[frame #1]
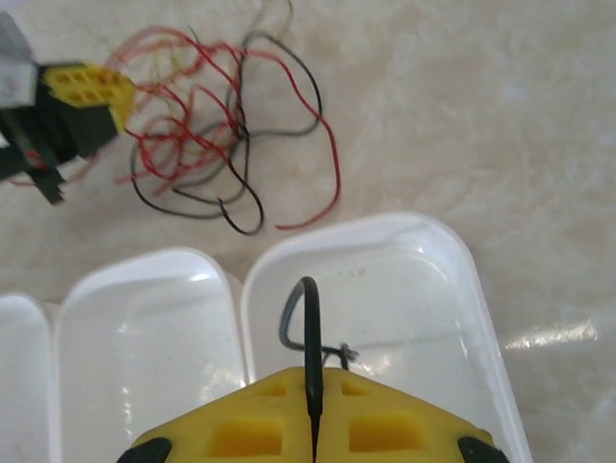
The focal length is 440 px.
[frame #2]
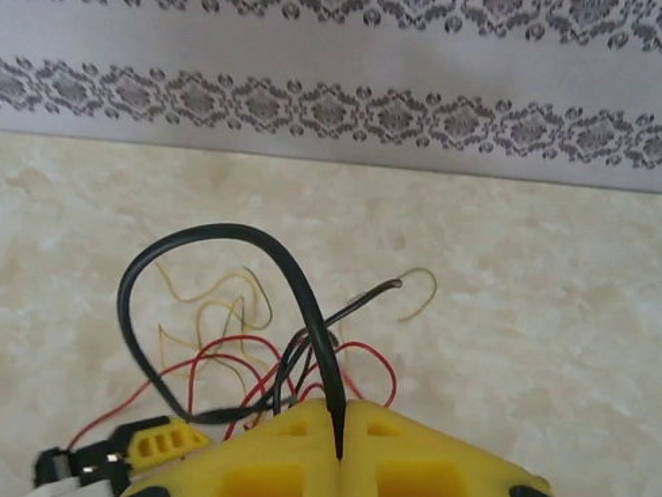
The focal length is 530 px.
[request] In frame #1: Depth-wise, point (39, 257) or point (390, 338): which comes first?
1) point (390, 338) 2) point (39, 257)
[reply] 1
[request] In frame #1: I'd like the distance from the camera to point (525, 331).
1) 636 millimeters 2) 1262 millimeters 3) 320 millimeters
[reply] 3
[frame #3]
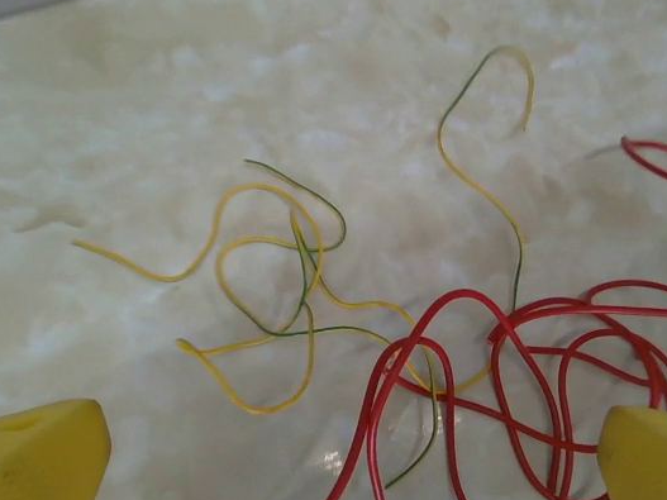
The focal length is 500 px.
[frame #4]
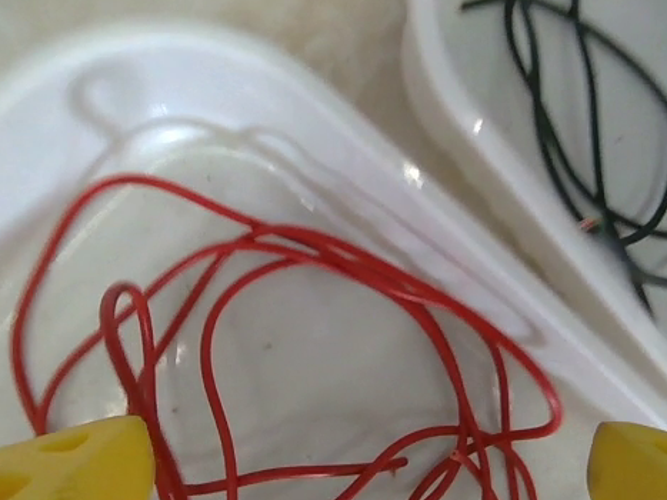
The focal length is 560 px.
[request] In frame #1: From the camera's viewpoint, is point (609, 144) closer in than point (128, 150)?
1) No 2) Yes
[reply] 2
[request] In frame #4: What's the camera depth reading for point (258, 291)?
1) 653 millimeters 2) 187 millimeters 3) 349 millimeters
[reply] 2
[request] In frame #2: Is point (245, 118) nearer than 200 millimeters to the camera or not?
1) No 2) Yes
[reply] 1
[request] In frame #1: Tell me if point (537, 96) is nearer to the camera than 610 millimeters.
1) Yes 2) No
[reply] 1
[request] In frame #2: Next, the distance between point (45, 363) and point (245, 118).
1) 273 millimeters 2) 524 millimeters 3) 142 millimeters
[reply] 1
